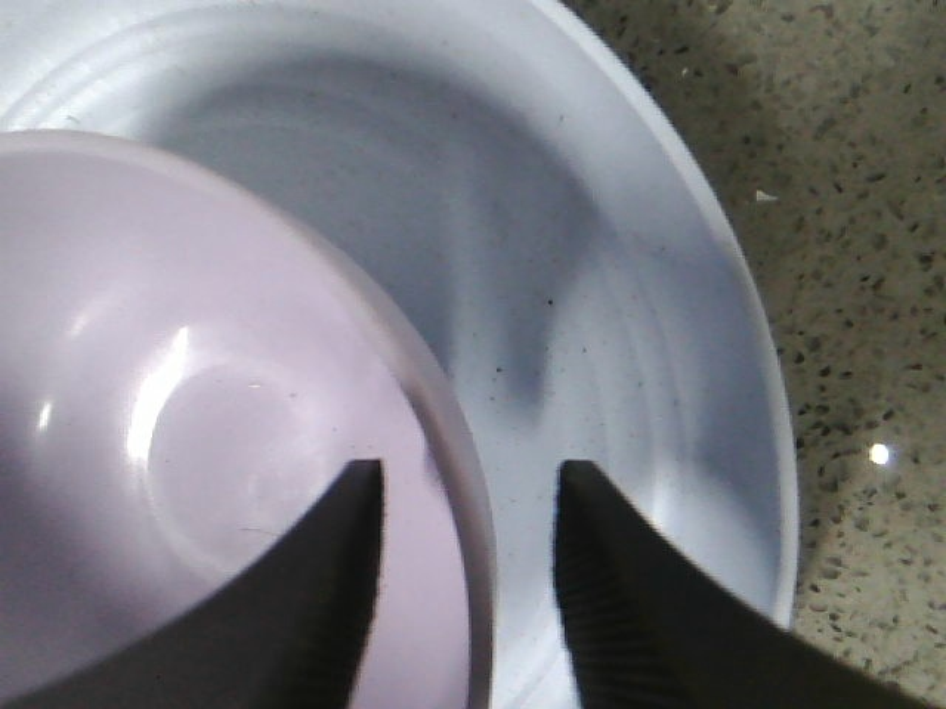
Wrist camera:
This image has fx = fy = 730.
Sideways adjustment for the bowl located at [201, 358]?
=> 56 millimeters left
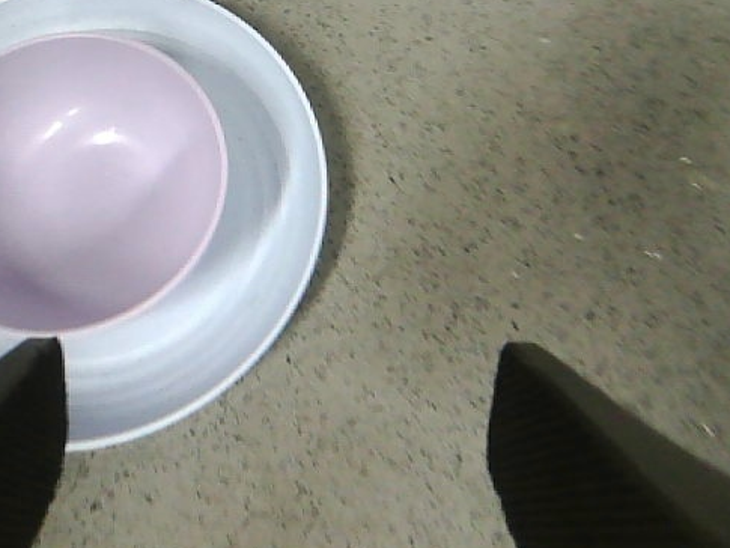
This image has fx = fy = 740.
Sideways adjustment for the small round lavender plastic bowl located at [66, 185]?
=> 99 millimeters left
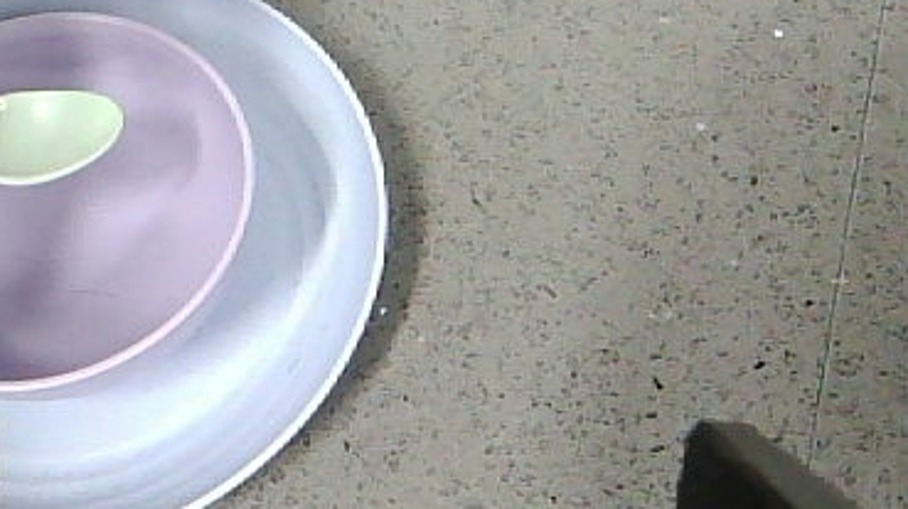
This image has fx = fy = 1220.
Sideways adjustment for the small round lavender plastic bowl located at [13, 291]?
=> 107 millimeters left
